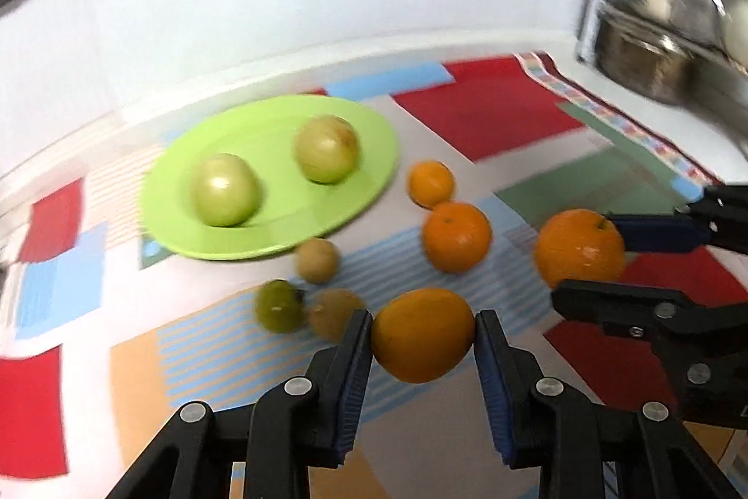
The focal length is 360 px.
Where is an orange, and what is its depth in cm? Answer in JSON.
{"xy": [422, 333], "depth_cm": 10.7}
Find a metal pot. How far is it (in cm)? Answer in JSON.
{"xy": [647, 61], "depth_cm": 45.7}
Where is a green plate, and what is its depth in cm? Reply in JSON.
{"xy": [298, 209], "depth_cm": 24.3}
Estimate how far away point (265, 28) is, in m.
0.31
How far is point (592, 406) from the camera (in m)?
0.07
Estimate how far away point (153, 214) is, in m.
0.21
